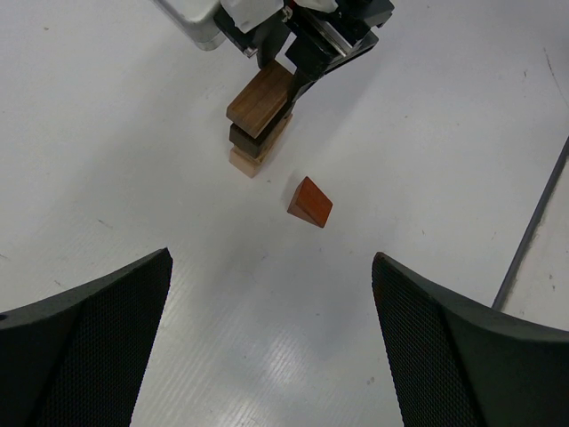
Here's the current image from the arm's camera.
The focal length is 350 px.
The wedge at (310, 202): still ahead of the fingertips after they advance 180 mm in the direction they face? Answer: Nope
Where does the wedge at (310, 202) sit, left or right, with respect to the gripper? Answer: Right
